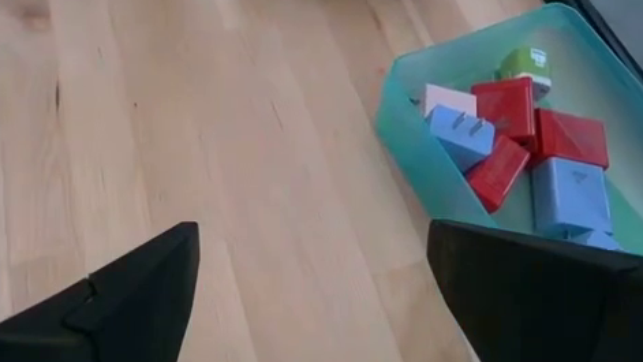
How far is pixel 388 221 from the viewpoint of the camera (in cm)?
34.3

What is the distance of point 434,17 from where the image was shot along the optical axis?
43.7 cm

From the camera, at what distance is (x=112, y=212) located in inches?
11.83

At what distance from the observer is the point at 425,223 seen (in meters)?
0.350

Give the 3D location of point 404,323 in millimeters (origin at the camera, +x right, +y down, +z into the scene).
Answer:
(57, 98, 316)

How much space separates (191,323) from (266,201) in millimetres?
99

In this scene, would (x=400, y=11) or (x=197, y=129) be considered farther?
(x=400, y=11)

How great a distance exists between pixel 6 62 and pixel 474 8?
429mm

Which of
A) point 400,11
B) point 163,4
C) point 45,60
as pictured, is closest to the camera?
point 45,60

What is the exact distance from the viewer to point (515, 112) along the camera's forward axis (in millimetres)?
355

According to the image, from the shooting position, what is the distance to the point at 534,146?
366 millimetres

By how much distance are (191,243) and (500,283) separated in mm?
64

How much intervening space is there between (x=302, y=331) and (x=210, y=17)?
27.4cm

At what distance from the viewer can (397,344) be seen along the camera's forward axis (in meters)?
0.310

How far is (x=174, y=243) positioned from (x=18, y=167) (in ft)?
0.924

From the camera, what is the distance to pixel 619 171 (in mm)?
396

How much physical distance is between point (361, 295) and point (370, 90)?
17.4cm

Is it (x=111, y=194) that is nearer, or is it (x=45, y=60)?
(x=111, y=194)

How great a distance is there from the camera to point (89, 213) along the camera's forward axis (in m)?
0.297

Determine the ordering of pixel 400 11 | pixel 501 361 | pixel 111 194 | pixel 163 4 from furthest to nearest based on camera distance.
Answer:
pixel 400 11 > pixel 163 4 > pixel 111 194 > pixel 501 361

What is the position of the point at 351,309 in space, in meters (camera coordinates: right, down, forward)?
(0.020, 0.088, 0.312)

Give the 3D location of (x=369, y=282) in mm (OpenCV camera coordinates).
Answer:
(33, 71, 322)
